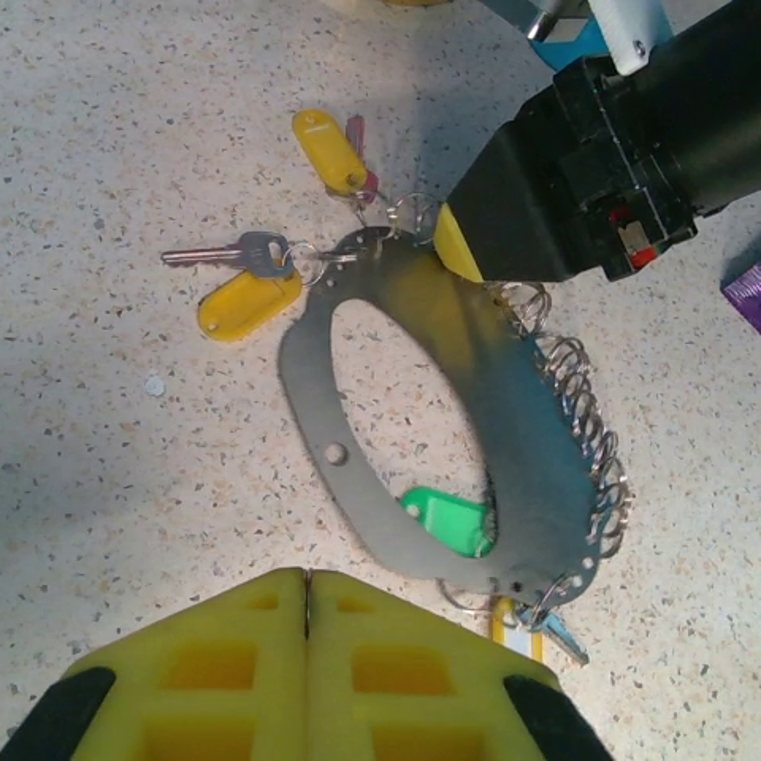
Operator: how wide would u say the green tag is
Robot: 19 millimetres
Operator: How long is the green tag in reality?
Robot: 36 millimetres
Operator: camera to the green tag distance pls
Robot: 240 millimetres
